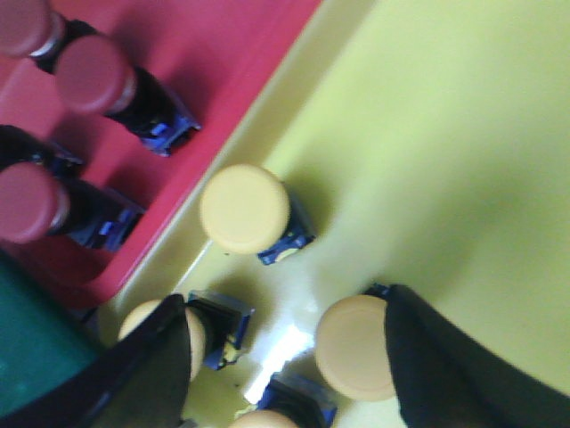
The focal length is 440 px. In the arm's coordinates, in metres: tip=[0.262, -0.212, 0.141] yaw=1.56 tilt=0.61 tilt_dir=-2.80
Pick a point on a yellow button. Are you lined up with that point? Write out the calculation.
Yellow button: pixel (244, 204)
Going straight down, the gripper lands at: (327, 314)
Gap right in the image ~ -0.032 m
Gap up in the image ~ 0.045 m
Image right, in the arm's axes = (cos(yaw), sin(yaw)) = (cos(1.56), sin(1.56)) = (0.011, 1.000)
Image up, in the arm's axes = (-sin(yaw), cos(yaw)) = (-1.000, 0.011)
Move = gap right * image right + gap up * image up = -0.032 * (0.011, 1.000) + 0.045 * (-1.000, 0.011) = (-0.045, -0.032) m
New position = tip + move = (0.262, -0.212) + (-0.045, -0.032) = (0.217, -0.244) m
Length of the move = sqrt((-0.045)**2 + (-0.032)**2) = 0.055 m
Lined up (within 0.02 m)? 0.055 >= 0.02, so no
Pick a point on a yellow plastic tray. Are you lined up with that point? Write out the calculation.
Yellow plastic tray: pixel (412, 118)
Going straight down, the gripper lands at: (327, 314)
Gap right in the image ~ 0.042 m
Gap up in the image ~ 0.103 m
Image right, in the arm's axes = (cos(yaw), sin(yaw)) = (cos(1.56), sin(1.56)) = (0.011, 1.000)
Image up, in the arm's axes = (-sin(yaw), cos(yaw)) = (-1.000, 0.011)
Move = gap right * image right + gap up * image up = 0.042 * (0.011, 1.000) + 0.103 * (-1.000, 0.011) = (-0.103, 0.043) m
New position = tip + move = (0.262, -0.212) + (-0.103, 0.043) = (0.159, -0.169) m
Length of the move = sqrt((-0.103)**2 + 0.043**2) = 0.112 m
Lined up (within 0.02 m)? 0.112 >= 0.02, so no
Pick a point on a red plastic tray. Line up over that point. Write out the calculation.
Red plastic tray: pixel (215, 49)
Going straight down, the gripper lands at: (327, 314)
Gap right in the image ~ -0.075 m
Gap up in the image ~ 0.161 m
Image right, in the arm's axes = (cos(yaw), sin(yaw)) = (cos(1.56), sin(1.56)) = (0.011, 1.000)
Image up, in the arm's axes = (-sin(yaw), cos(yaw)) = (-1.000, 0.011)
Move = gap right * image right + gap up * image up = -0.075 * (0.011, 1.000) + 0.161 * (-1.000, 0.011) = (-0.162, -0.073) m
New position = tip + move = (0.262, -0.212) + (-0.162, -0.073) = (0.100, -0.285) m
Length of the move = sqrt((-0.162)**2 + (-0.073)**2) = 0.178 m
Lined up to begin with (within 0.02 m)? 0.178 >= 0.02, so no
